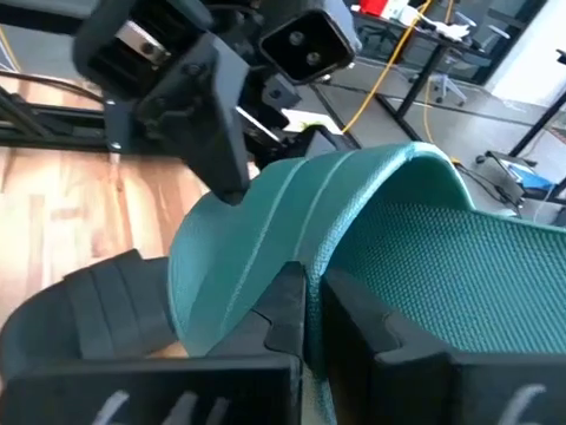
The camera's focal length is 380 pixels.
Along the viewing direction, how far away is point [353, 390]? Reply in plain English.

The depth is 7.0cm.

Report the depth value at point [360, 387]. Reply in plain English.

Roughly 6.5cm.

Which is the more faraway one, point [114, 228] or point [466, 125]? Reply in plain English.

Point [466, 125] is the farther one.

